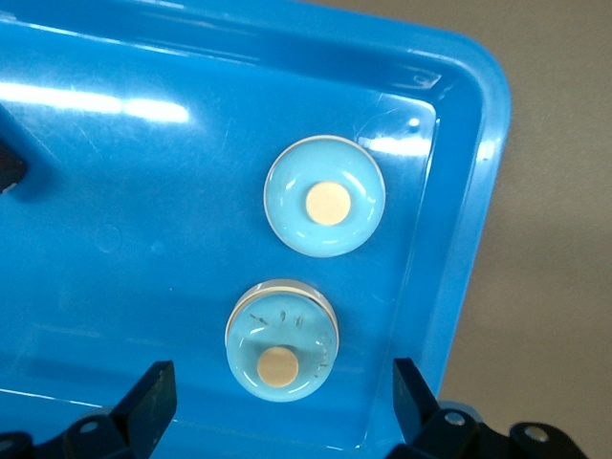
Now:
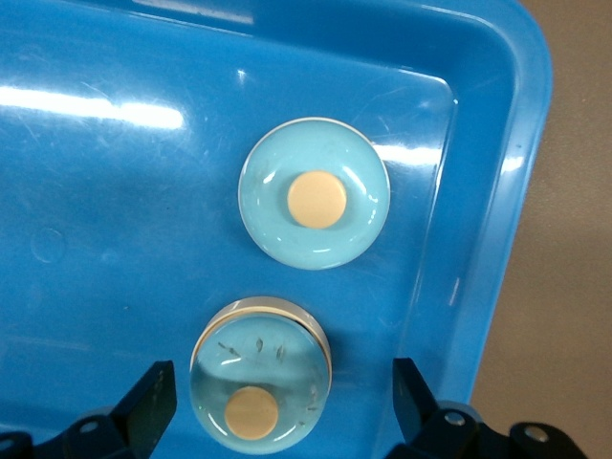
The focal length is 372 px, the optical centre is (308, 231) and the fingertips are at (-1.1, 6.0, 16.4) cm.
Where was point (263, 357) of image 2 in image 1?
[286, 325]
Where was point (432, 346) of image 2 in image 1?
[418, 320]
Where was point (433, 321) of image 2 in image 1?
[419, 300]
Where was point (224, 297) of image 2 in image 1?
[251, 280]
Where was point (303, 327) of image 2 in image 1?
[316, 303]
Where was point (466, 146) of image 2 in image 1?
[445, 158]
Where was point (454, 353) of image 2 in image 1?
[435, 325]
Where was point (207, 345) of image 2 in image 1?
[241, 316]
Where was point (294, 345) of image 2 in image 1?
[309, 316]
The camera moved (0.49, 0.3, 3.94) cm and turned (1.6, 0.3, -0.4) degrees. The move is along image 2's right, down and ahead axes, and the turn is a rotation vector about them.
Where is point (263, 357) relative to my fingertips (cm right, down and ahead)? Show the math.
Same point in image 1: (286, 325)
Lens distortion: small
Without the rotation = (286, 325) rotated by (-1.6, -0.3, 0.4) degrees = (283, 336)
Parallax in y = 336 - 357 = -21 px
Pixels from centre = 336 - 231 = 105 px
Depth = (focal length · move down - pixels from centre · move ahead) / parallax = (372 · 0.3 - 105 · 3.94) / (-21) = (111.6 - 413.7) / (-21) = -302.1 / (-21) = 14.4 cm
Right of the camera = (x - centre x) · depth / focal length = (263 - 308) · 14.4 / 372 = -1.7 cm
Down from the camera = (y - centre y) · depth / focal length = (357 - 231) · 14.4 / 372 = 4.9 cm
Offset = (right, down, depth) - fingertips = (-1.7, 4.9, 14.4) - (-1.1, 6.0, 16.4) = (-0.6, -1.1, -2.0) cm
Between the fingers? maybe
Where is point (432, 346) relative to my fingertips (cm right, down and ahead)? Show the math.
Same point in image 1: (418, 320)
Lens distortion: small
Without the rotation = (418, 320) rotated by (-1.6, -0.3, 0.4) degrees = (416, 332)
Parallax in x = 416 - 432 = -16 px
Pixels from centre = 416 - 308 = 108 px
Depth = (focal length · move right - pixels from centre · move ahead) / parallax = (372 · 0.49 - 108 · 3.94) / (-16) = (182.28 - 425.52) / (-16) = -243.24 / (-16) = 15.2 cm
Right of the camera = (x - centre x) · depth / focal length = (432 - 308) · 15.2 / 372 = 5.1 cm
Down from the camera = (y - centre y) · depth / focal length = (346 - 231) · 15.2 / 372 = 4.7 cm
Offset = (right, down, depth) - fingertips = (5.1, 4.7, 15.2) - (-1.1, 6.0, 16.4) = (6.2, -1.3, -1.2) cm
Between the fingers? no
